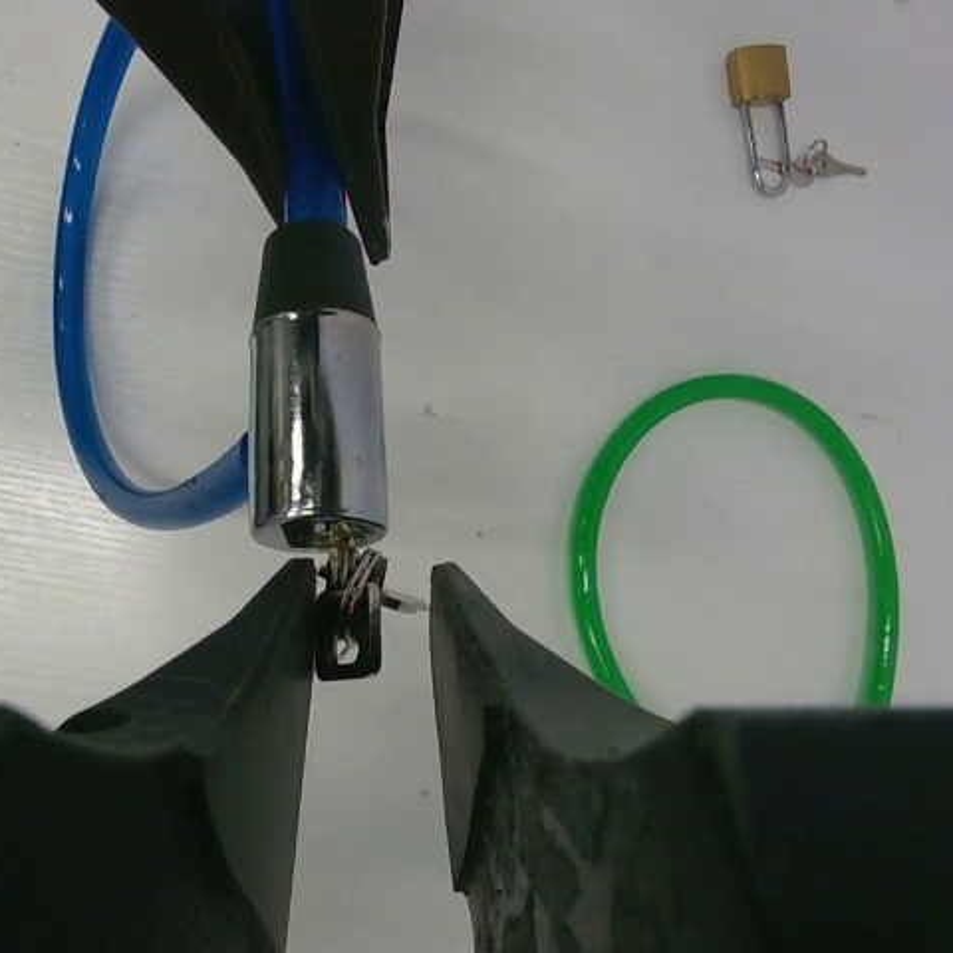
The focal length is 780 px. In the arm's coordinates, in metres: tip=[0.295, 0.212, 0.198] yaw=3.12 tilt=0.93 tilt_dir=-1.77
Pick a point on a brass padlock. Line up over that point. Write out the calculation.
Brass padlock: pixel (755, 68)
Going straight down, the gripper lands at: (372, 582)
Offset right in the image ≈ 0.236 m
Offset up in the image ≈ 0.235 m
Image right, in the arm's axes = (cos(yaw), sin(yaw)) = (cos(3.12), sin(3.12)) = (-1.000, 0.022)
Image up, in the arm's axes = (-sin(yaw), cos(yaw)) = (-0.022, -1.000)
Move = offset right × image right + offset up × image up = 0.236 × (-1.000, 0.022) + 0.235 × (-0.022, -1.000) = (-0.241, -0.230) m
Goal = tip + move = (0.295, 0.212) + (-0.241, -0.230) = (0.054, -0.018) m
Length of the move = √((-0.241)² + (-0.230)²) = 0.333 m
Lined up before the move (within 0.02 m)? 0.333 ≥ 0.02, so no
